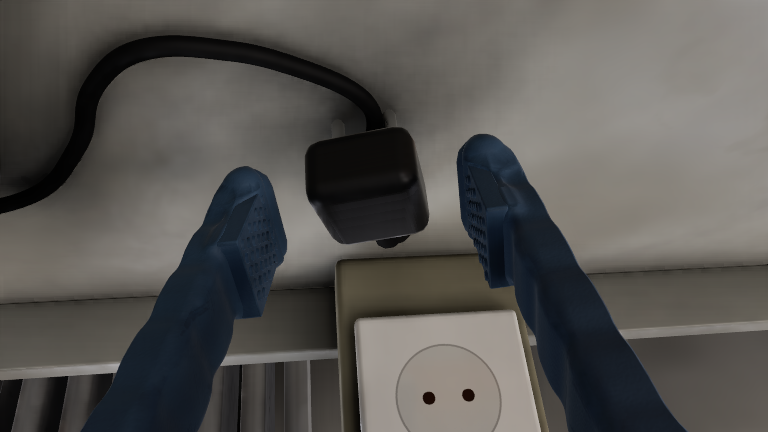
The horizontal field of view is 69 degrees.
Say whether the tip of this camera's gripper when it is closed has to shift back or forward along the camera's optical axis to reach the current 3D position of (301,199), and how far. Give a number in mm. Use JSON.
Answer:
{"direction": "forward", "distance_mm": 72}

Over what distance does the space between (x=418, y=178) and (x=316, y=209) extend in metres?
0.034

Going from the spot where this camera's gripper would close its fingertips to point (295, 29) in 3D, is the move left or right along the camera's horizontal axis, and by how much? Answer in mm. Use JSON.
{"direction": "left", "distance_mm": 21}

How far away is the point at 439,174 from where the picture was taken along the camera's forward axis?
0.240 m

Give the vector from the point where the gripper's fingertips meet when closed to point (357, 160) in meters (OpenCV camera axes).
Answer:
(-0.003, -0.012, -0.007)

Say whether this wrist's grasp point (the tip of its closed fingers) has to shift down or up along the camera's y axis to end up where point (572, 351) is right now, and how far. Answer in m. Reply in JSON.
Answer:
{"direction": "down", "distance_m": 0.029}

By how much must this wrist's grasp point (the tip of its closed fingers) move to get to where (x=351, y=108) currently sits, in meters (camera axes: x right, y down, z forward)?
(-0.007, -0.033, 0.021)

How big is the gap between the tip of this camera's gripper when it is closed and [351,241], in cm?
2.4

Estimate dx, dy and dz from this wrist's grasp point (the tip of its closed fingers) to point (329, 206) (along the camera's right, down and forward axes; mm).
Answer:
(-12, 2, -6)

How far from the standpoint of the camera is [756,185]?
0.901 ft

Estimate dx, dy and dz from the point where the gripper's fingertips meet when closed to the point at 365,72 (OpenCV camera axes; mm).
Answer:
(-1, -42, 6)

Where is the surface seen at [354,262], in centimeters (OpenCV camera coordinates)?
(-1.6, 2.5, 30.3)

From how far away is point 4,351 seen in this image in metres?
0.303

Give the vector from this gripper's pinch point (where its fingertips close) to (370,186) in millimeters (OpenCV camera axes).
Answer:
(1, -4, -10)

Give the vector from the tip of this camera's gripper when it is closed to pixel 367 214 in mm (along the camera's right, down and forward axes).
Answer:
(0, 5, 1)

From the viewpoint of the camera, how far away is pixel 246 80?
18.1cm

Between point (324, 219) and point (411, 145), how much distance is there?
1.45 inches

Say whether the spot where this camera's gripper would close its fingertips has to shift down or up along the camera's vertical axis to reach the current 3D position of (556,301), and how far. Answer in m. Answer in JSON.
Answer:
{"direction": "down", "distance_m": 0.022}

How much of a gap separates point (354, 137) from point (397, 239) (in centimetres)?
5.2

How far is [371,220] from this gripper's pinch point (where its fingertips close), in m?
0.008
